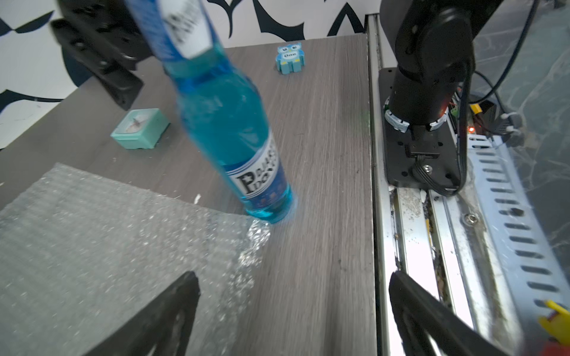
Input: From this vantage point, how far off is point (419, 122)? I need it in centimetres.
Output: 23
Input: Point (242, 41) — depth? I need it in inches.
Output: 21
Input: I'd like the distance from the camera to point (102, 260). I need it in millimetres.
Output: 225
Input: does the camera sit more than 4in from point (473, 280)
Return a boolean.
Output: true
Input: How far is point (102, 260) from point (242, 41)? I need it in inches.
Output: 21
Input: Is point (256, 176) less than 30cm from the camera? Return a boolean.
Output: true
